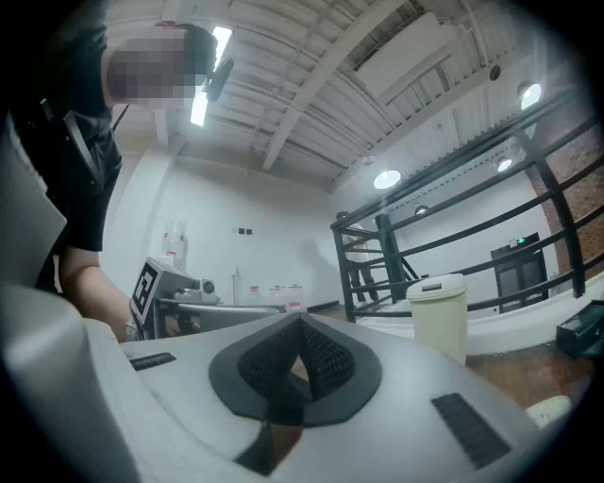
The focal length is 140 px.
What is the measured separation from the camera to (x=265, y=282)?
2.448m

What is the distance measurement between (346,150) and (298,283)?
11.280 feet

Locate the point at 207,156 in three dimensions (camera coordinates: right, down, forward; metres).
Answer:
(-2.103, -1.843, 2.572)

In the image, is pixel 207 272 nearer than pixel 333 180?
Yes

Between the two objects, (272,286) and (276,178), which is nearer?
(272,286)

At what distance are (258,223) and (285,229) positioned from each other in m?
0.604

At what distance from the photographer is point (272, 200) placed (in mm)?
3160

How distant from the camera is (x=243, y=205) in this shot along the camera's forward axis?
9.060 ft

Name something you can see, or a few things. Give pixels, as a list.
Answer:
- trash bin (441,316)

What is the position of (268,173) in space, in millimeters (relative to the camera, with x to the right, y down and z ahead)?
(-824, -1635, 3315)

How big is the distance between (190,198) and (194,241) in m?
0.857

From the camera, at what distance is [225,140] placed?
100.33 inches

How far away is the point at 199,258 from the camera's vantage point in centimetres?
205.4

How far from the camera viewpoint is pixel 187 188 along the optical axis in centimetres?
224.3

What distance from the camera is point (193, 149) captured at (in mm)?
2439

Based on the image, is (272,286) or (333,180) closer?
(272,286)

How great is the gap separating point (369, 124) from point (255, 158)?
2818 mm

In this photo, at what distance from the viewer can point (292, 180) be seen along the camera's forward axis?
11.887 feet
